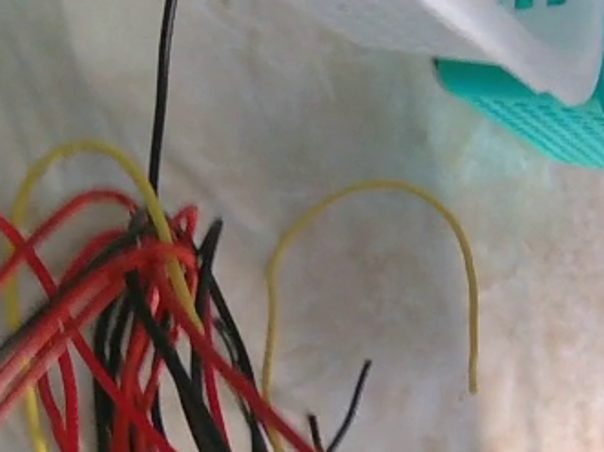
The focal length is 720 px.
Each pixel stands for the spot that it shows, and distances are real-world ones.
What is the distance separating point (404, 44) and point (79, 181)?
0.497ft

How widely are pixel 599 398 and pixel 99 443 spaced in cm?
54.3

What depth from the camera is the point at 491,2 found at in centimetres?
21.3

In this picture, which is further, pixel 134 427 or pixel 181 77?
pixel 181 77

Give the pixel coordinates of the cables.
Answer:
(128, 380)

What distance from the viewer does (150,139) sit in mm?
247

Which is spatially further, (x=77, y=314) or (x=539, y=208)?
(x=539, y=208)

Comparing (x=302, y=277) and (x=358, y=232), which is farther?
(x=358, y=232)

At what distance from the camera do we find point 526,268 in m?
0.504

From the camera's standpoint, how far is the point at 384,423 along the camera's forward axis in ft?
1.150

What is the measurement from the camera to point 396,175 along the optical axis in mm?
370

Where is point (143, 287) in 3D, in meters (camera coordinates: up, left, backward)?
(-0.019, 0.047, -0.219)

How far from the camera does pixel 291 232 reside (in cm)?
30.0

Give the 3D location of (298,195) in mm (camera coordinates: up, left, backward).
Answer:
(12, 1, -306)

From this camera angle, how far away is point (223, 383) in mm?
268

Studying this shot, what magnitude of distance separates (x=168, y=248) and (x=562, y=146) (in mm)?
331

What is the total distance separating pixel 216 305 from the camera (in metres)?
0.258
